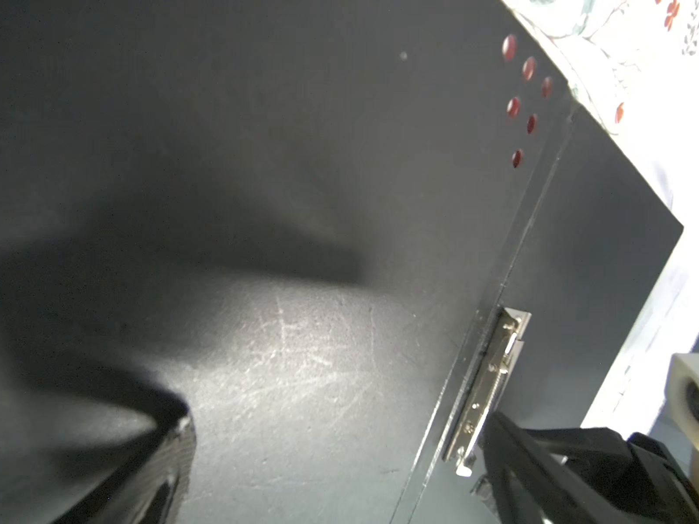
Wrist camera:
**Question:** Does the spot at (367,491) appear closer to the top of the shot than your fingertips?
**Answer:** No

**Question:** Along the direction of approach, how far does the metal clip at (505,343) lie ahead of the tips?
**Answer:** ~7.0 cm

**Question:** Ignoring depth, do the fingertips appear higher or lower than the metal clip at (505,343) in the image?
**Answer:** Lower

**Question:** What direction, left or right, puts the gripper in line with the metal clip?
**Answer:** Right

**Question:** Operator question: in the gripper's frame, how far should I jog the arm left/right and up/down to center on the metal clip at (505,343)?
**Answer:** 9.9 cm to the right, 2.8 cm down

